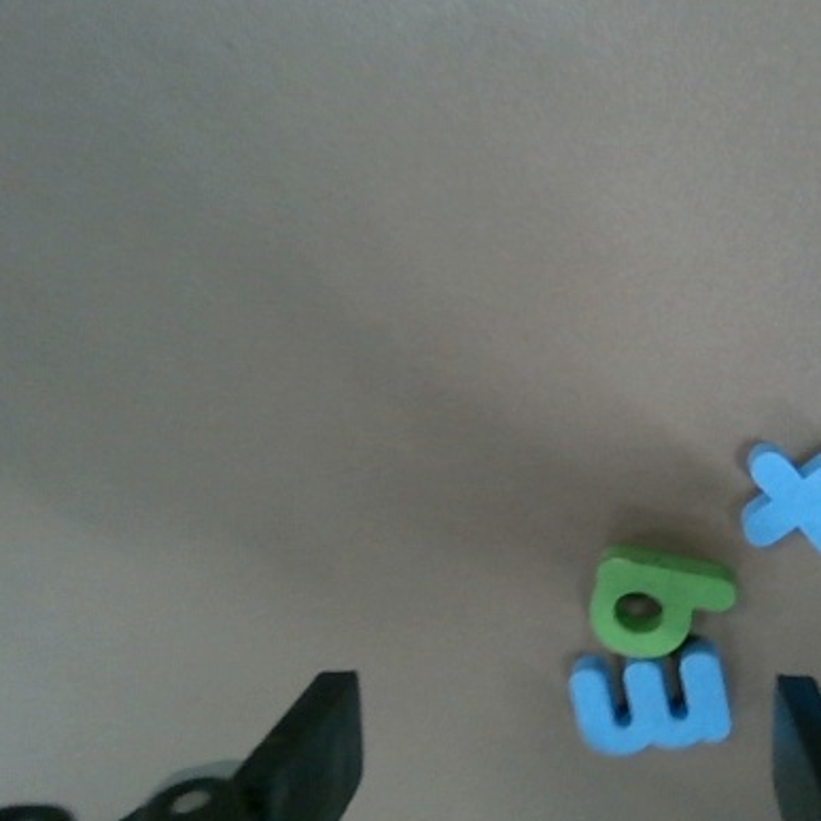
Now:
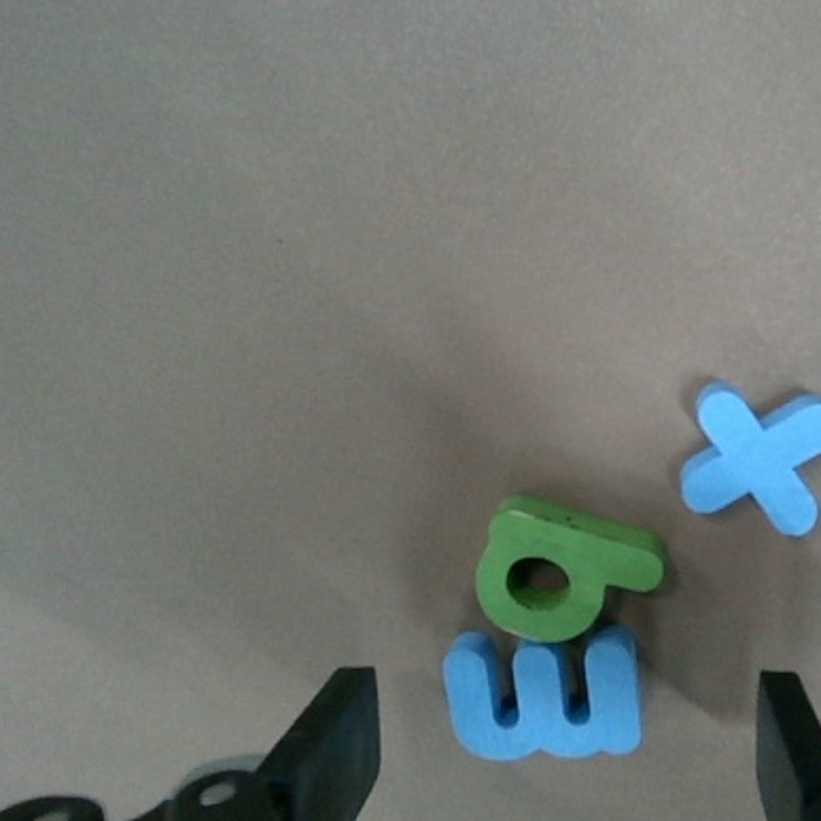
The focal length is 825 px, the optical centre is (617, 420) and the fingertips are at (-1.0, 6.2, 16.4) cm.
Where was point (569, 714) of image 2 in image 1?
[672, 713]
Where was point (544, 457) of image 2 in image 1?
[634, 512]
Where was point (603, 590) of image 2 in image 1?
[690, 613]
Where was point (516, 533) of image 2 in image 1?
[618, 575]
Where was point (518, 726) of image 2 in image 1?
[632, 727]
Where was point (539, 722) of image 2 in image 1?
[649, 722]
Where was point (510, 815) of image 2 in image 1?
[631, 799]
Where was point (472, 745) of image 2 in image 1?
[596, 745]
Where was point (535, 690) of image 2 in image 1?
[643, 697]
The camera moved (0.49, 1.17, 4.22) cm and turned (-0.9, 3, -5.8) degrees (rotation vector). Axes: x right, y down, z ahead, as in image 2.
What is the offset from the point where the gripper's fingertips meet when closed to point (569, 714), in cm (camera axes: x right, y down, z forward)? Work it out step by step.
Same point in image 1: (672, 713)
Lens distortion: small
Corrected for the turn = (672, 713) rotated by (0.9, -3, 5.8) degrees = (600, 700)
Shift in x = 600 - 569 = 31 px
Pixels from centre = 600 - 617 = -17 px
Depth = (focal length * move right - pixels from centre * move ahead) / shift = (825 * 0.49 - (-17) * 4.22) / 31 = (404.25 - (-71.74)) / 31 = 475.99 / 31 = 15.4 cm
Right of the camera = (x - centre x) * depth / focal length = (569 - 617) * 15.4 / 825 = -0.9 cm
Down from the camera = (y - centre y) * depth / focal length = (714 - 420) * 15.4 / 825 = 5.5 cm
From the fingertips = (right, down, depth) - fingertips = (-0.9, 5.5, 15.4) - (-1.0, 6.2, 16.4) = (0.1, -0.7, -1.0) cm
Would closing now pinch that exact spot? yes
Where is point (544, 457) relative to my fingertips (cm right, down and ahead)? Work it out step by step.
Same point in image 1: (634, 512)
Lens distortion: small
Corrected for the turn = (634, 512) rotated by (0.9, -3, 5.8) degrees = (582, 498)
Shift in y = 498 - 457 = 41 px
Pixels from centre = 498 - 420 = 78 px
Depth = (focal length * move down - pixels from centre * move ahead) / shift = (825 * 1.17 - 78 * 4.22) / 41 = (965.25 - 329.16) / 41 = 636.09 / 41 = 15.5 cm
Right of the camera = (x - centre x) * depth / focal length = (544 - 617) * 15.5 / 825 = -1.4 cm
Down from the camera = (y - centre y) * depth / focal length = (457 - 420) * 15.5 / 825 = 0.7 cm
From the fingertips = (right, down, depth) - fingertips = (-1.4, 0.7, 15.5) - (-1.0, 6.2, 16.4) = (-0.4, -5.5, -0.9) cm
Would closing now pinch that exact spot? no
